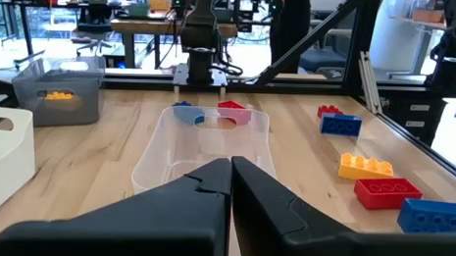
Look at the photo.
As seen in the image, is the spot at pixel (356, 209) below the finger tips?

yes

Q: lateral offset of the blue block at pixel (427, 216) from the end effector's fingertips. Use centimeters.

right 23.0

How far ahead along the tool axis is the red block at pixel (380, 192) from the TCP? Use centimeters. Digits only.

22.5

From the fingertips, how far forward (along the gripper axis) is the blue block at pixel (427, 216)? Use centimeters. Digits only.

18.1

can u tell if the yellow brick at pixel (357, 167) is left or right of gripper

right

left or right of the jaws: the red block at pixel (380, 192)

right

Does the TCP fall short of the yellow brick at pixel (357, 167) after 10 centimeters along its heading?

yes

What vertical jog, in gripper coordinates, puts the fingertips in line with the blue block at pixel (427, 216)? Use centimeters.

down 15.9

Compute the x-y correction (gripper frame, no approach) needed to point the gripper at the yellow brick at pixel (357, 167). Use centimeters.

right 20.4; down 15.9

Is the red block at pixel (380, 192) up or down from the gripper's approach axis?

down

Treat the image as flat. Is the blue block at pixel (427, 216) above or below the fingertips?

below

